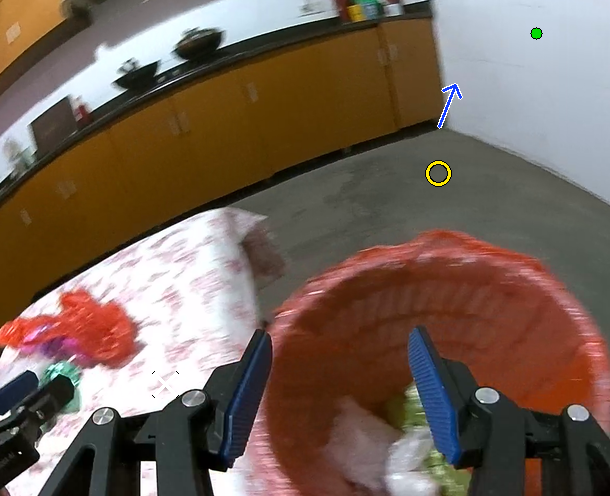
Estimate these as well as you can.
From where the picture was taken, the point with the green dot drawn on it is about 87.0 cm away.
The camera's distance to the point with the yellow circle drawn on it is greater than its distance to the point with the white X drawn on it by 115.7 cm.
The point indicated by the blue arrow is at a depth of 157.6 cm.
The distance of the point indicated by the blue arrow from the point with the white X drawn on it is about 198.1 cm.
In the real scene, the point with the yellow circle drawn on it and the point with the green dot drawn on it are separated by 85.0 cm, point to point.
